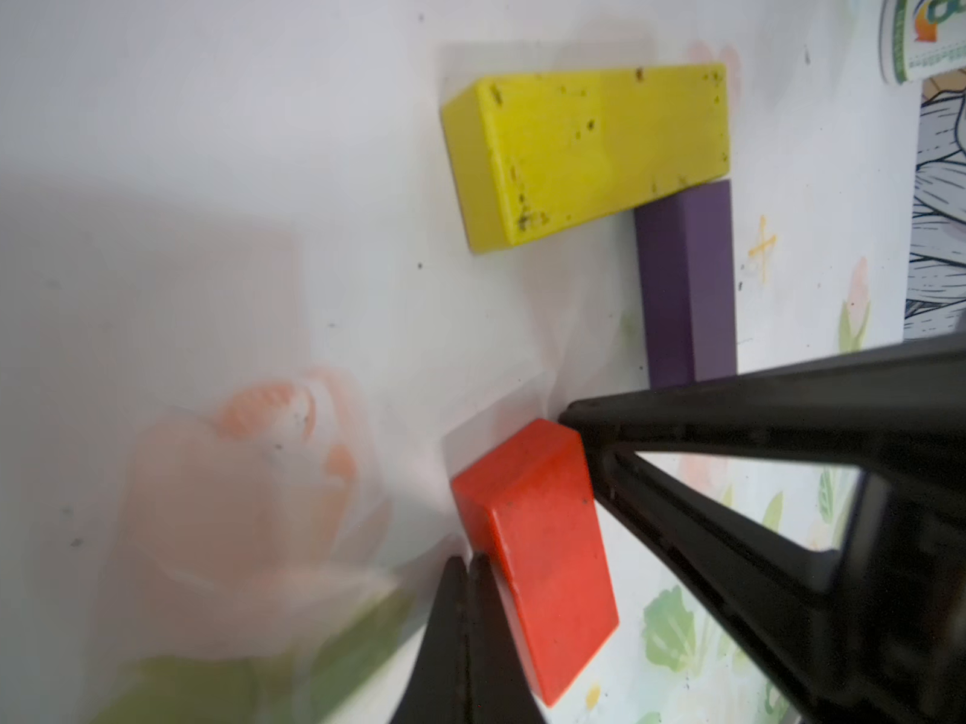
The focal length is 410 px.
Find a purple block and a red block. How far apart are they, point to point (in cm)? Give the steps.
Purple block: at (683, 222), depth ≈ 11.0 cm
Red block: at (526, 504), depth ≈ 9.0 cm
Offset in the image plane ≈ 7.9 cm
Depth offset = 11.0 - 9.0 = 2.0 cm
Straight-line distance = √(offset in the image plane² + depth offset²) = √(7.9² + 2.0²) = 8.1 cm
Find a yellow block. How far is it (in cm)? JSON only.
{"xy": [566, 146], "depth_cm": 8.4}
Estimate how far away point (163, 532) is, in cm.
6.6
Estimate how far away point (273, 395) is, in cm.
7.3
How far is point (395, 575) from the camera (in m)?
0.09
